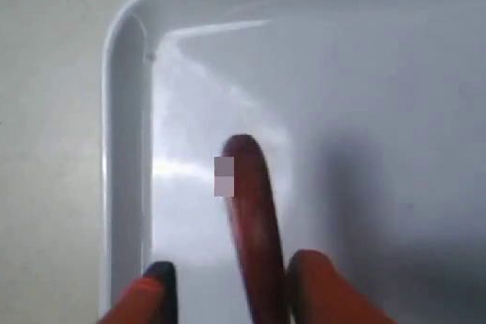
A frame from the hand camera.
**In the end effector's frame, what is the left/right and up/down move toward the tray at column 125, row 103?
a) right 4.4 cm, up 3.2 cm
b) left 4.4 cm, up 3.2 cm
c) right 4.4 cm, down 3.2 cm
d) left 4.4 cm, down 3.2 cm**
b) left 4.4 cm, up 3.2 cm

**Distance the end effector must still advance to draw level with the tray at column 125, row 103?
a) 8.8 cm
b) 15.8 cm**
a) 8.8 cm

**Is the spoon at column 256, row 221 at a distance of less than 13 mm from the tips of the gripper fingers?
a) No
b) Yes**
a) No

